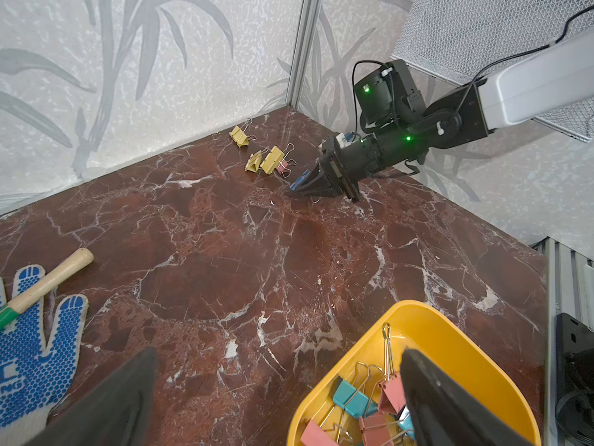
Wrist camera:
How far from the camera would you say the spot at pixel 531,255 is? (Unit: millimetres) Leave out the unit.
551
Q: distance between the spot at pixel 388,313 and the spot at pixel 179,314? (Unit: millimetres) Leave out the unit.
255
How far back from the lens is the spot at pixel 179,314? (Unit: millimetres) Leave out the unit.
307
